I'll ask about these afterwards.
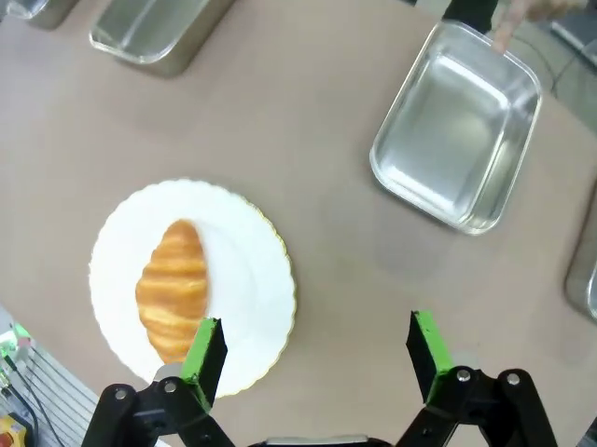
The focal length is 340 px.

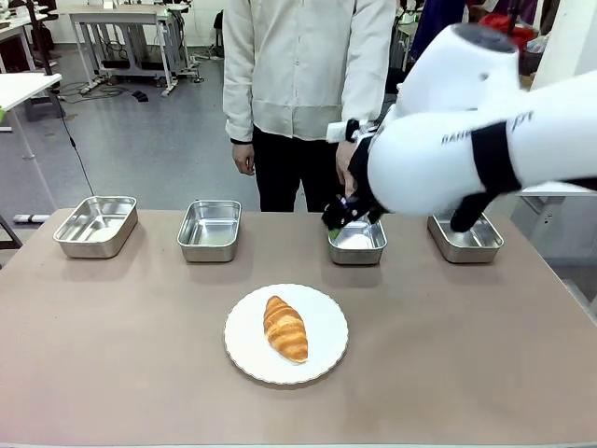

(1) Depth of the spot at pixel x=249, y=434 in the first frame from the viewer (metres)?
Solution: Roughly 0.320 m from the viewpoint.
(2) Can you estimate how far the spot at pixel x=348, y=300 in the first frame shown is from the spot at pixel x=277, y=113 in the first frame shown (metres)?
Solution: Approximately 0.194 m.
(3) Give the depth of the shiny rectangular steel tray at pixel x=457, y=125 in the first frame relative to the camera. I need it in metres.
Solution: I'd say 0.306 m.
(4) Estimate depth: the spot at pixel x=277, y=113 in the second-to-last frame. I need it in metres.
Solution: Its depth is about 0.318 m.
